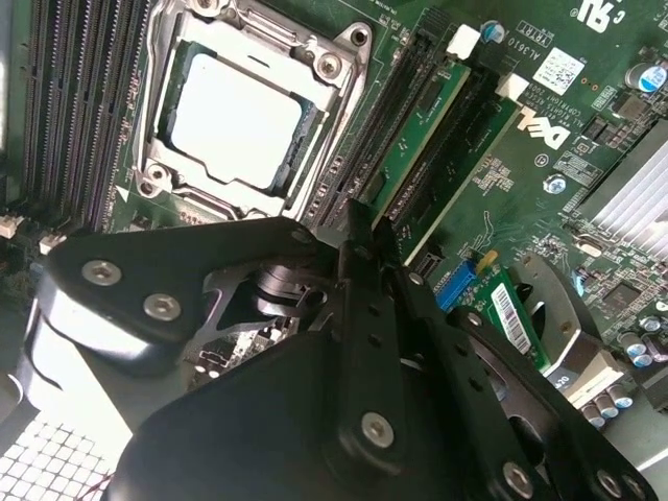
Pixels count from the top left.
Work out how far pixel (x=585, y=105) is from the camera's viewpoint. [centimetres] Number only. 14.6
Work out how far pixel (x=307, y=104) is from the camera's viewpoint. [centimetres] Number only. 15.1
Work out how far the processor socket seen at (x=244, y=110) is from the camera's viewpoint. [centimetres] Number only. 15.3
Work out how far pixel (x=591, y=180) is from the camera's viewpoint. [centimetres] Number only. 16.0
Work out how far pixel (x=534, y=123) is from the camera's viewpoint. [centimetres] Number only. 15.2
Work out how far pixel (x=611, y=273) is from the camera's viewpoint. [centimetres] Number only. 18.0
